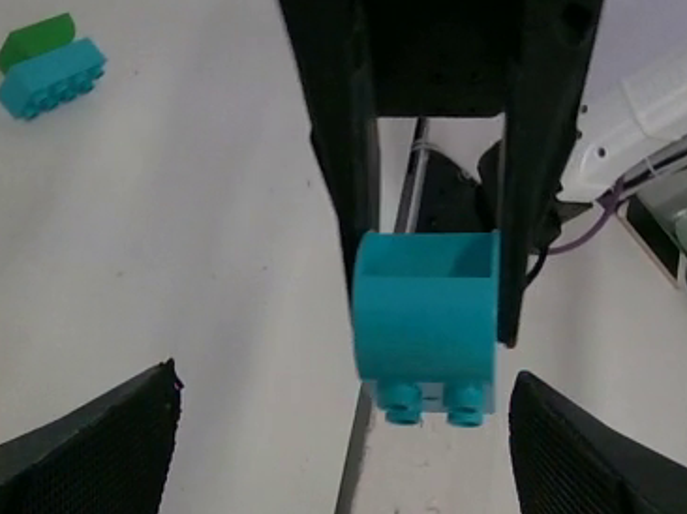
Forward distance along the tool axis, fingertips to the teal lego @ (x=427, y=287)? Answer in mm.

Approximately 23 millimetres

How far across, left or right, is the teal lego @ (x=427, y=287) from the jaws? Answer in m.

0.019 metres to the right

